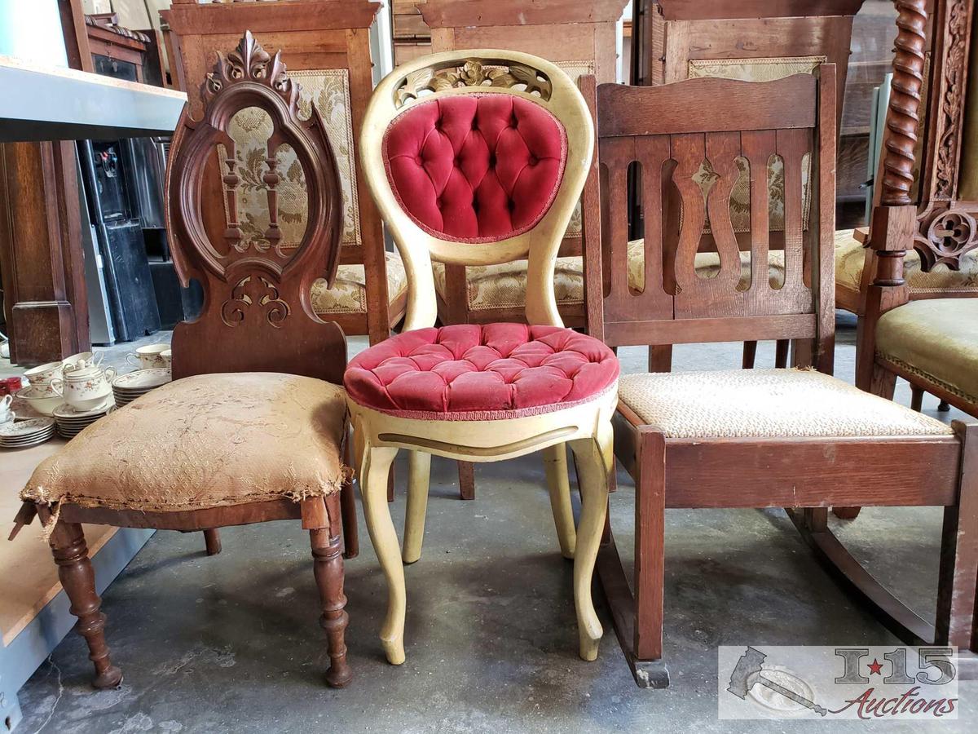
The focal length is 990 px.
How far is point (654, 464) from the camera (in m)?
1.199
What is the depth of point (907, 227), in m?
1.557
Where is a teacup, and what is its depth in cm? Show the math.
Location: (86, 386)
Opposite edges: (60, 392), (114, 377)
Size in pixels = sqrt((114 - 60)^2 + (392 - 377)^2) = 56 px
True size: about 9.7 cm
Depth = focal length * true size / size in pixels = 990 * 9.7 / 56 = 171.5 cm
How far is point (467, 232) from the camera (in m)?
1.504
